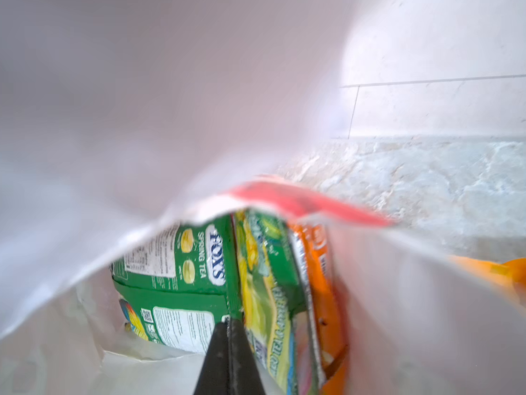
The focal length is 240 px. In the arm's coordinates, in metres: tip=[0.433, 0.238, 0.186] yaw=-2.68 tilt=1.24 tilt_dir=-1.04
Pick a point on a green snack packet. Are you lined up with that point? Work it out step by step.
Green snack packet: at (190, 264)
Where the gripper would land if lowered vertically: below the picture
Offset right in the picture: about -0.041 m
Offset up in the picture: about 0.067 m
Picture right, in the arm's axes = (cos(yaw), sin(yaw)) = (cos(-2.68), sin(-2.68)) = (-0.895, -0.445)
Picture up, in the arm's axes = (-sin(yaw), cos(yaw)) = (0.445, -0.895)
Move = offset right * picture right + offset up * picture up = -0.041 * (-0.895, -0.445) + 0.067 * (0.445, -0.895) = (0.067, -0.042) m
New position = tip + move = (0.433, 0.238) + (0.067, -0.042) = (0.500, 0.196) m
Distance to move = sqrt(0.067^2 + (-0.042)^2) = 0.079 m
Lined up (within 0.02 m)? 0.079 >= 0.02, so no
